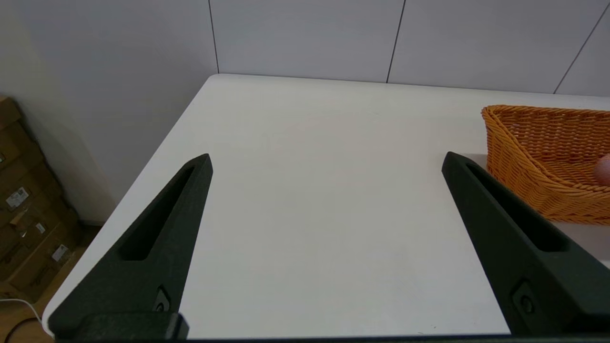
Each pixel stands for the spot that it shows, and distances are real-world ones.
How much is the distance from the spot at pixel (270, 305) to the spot at pixel (320, 187)? A rough figure will do. Write numbers in words. Eighteen centimetres.
How much is the distance from the spot at pixel (274, 205) to the spot at pixel (452, 14)? A rough figure will do. Write numbers in words. Fifty-four centimetres.
How much is the distance from the spot at pixel (55, 265) to the spot at pixel (474, 17)? A rough figure will do. Write numbers in words. One hundred forty-four centimetres.
Need the farther of the spot at pixel (452, 14) and the spot at pixel (270, 305) from the camera. The spot at pixel (452, 14).
whether the spot at pixel (320, 187) is farther from the viewer than the spot at pixel (301, 270)
Reply YES or NO. YES.
